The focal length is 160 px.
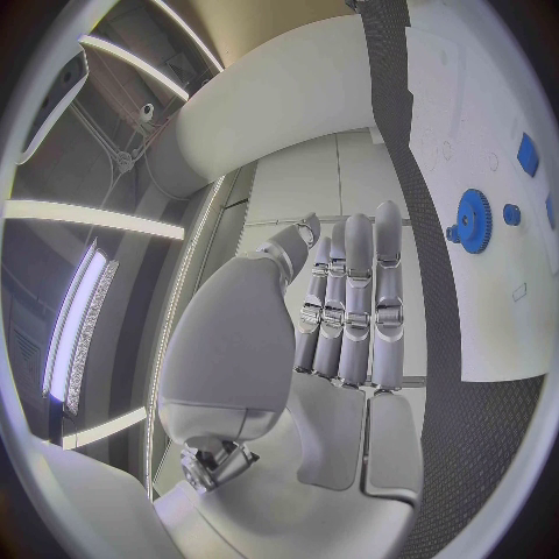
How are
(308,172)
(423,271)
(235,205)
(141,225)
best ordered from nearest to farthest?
(423,271) → (141,225) → (308,172) → (235,205)

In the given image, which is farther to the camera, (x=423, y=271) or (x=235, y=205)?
(x=235, y=205)

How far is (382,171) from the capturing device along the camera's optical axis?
3.538ft

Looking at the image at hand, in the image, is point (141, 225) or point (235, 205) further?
point (235, 205)

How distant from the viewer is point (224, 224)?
199.7cm

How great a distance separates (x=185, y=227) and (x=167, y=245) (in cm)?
30.1

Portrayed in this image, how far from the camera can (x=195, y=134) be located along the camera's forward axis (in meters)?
1.191

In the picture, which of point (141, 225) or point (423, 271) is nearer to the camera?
point (423, 271)

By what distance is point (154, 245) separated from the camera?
57.39 inches

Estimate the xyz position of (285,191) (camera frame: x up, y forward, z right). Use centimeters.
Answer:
(64.7, 134.7, 3.3)

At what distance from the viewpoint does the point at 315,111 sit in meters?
1.005

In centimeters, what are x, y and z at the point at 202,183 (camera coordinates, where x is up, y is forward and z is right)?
(95.9, 166.5, -98.4)

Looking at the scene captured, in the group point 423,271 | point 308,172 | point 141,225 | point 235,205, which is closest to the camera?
point 423,271

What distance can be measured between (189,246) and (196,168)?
729 millimetres

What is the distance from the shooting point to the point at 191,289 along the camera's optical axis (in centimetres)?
173.5

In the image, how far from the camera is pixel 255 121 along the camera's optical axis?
112.8cm

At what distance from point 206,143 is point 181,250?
0.935m

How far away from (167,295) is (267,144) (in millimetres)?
1536

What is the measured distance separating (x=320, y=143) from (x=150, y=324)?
2336 mm

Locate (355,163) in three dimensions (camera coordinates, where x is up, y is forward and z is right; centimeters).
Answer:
(84.5, 118.9, 66.1)

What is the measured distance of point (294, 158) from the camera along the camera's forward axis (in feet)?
4.797

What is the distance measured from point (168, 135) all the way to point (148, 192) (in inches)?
22.63

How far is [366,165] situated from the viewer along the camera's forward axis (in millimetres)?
1146
